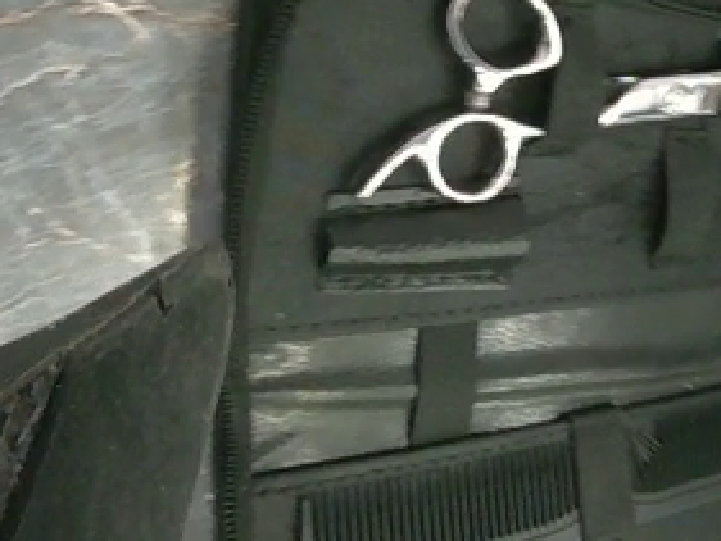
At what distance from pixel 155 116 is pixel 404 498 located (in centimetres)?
11.3

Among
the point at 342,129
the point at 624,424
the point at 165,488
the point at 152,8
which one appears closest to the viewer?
the point at 165,488

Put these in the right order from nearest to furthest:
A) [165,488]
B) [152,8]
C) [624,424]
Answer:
[165,488] → [152,8] → [624,424]

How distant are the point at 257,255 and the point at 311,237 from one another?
0.043ft

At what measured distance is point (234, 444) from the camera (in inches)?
9.48

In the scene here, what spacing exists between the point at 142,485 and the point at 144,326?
1.8cm

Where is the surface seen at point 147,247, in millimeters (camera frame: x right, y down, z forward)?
(-46, -6, 232)

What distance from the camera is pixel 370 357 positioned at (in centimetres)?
25.6

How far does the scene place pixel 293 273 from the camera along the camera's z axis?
24.1 cm

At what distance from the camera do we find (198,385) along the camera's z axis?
0.142m

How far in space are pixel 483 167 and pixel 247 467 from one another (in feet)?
0.295

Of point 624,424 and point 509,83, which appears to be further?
point 624,424

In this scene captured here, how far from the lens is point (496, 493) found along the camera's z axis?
27.4 cm

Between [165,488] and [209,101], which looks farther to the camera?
[209,101]

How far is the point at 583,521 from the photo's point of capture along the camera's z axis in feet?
0.935

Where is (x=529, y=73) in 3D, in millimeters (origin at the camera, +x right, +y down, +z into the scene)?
(42, -49, 244)

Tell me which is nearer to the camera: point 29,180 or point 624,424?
point 29,180

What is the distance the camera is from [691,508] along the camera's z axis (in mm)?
303

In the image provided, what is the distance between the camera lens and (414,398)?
0.264 meters

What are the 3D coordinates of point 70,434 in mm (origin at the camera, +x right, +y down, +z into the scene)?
(-27, 15, 104)

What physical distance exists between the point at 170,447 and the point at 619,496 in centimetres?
19.2

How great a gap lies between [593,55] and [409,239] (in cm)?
6.8

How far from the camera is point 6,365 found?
10.5cm
